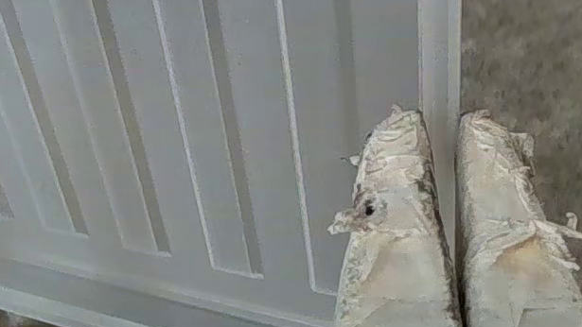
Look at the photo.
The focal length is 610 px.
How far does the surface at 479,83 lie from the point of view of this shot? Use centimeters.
67.5 centimeters from the camera.
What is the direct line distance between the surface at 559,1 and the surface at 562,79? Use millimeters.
Approximately 101 millimeters.
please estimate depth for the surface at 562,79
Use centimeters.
I'd estimate 65.7 centimeters.
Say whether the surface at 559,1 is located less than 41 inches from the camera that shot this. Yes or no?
Yes
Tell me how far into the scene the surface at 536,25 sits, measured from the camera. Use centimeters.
68.2 centimeters, roughly.
